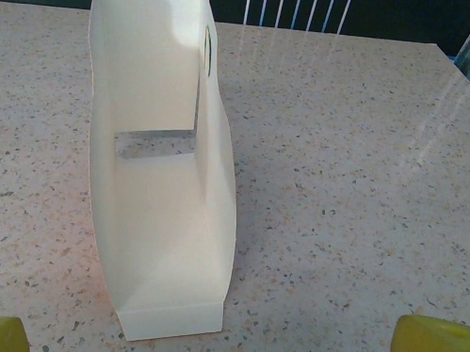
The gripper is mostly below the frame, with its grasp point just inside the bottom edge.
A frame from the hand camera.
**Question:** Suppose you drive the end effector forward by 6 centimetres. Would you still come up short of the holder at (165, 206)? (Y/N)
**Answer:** Y.

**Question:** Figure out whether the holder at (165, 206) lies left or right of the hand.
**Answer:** Left.

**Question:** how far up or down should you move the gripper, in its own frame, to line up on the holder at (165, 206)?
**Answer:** Down 3.1 centimetres.

